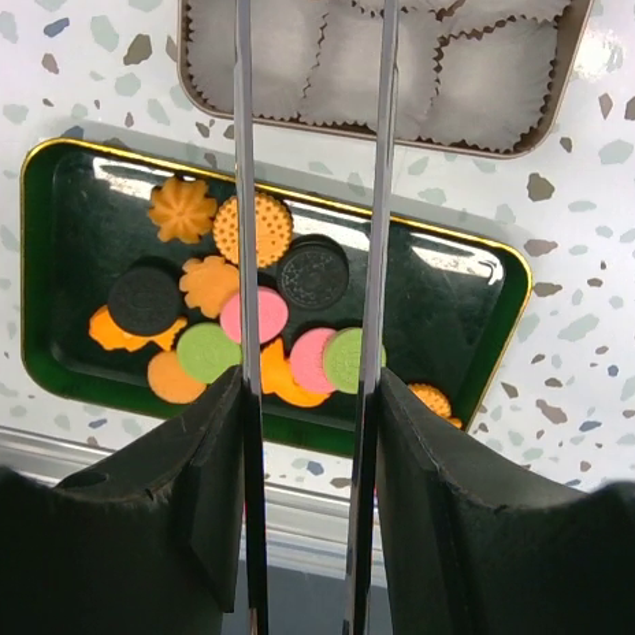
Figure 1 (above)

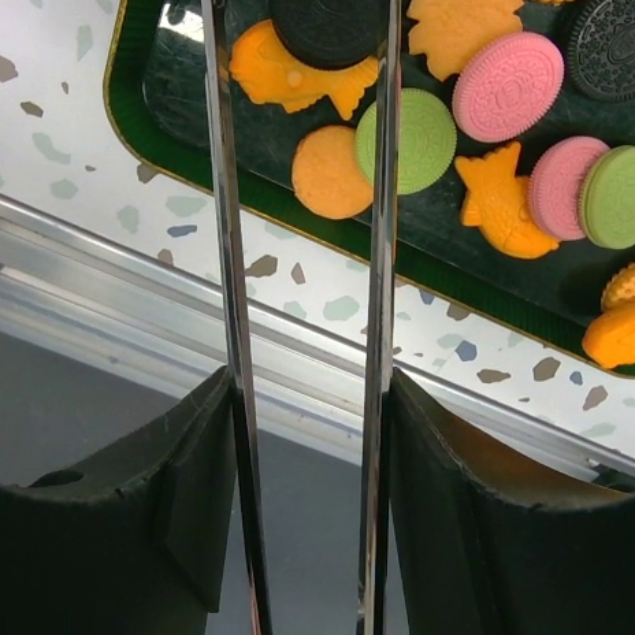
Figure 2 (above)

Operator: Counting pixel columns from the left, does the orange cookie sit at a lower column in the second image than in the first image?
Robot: no
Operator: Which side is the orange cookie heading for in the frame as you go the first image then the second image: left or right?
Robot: right
